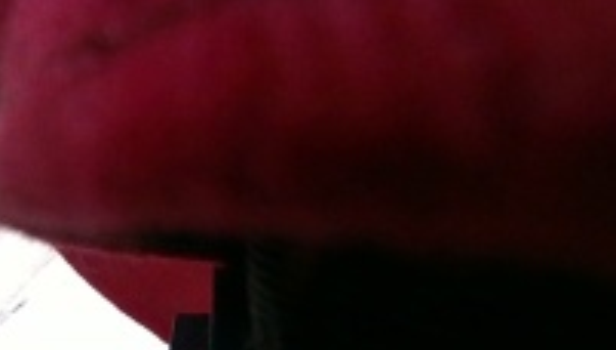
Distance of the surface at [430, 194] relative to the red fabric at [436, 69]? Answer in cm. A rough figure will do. 1
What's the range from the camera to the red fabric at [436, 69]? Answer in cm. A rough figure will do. 5
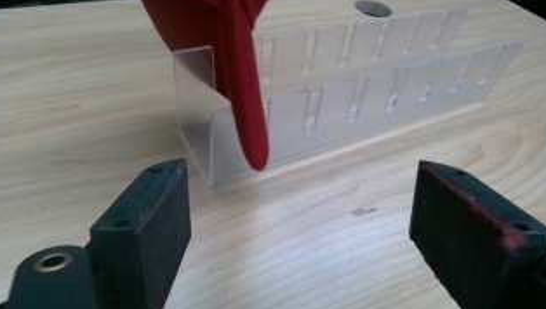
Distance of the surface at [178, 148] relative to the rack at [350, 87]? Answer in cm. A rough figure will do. 14
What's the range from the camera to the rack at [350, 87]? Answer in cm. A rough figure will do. 28
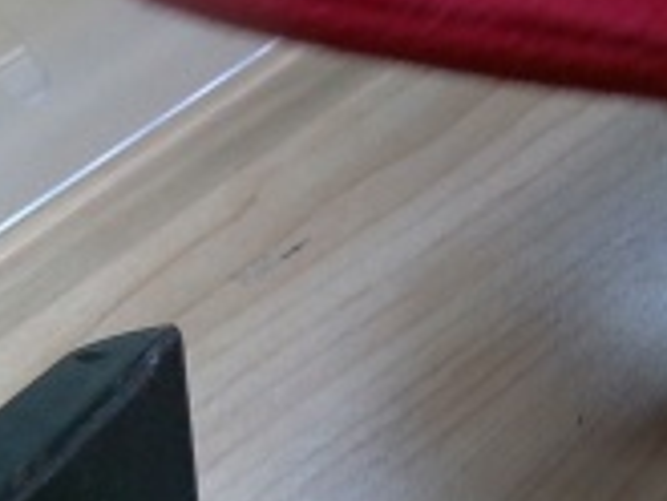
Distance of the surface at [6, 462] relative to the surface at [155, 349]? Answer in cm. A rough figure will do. 2
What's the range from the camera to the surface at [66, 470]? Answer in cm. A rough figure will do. 7
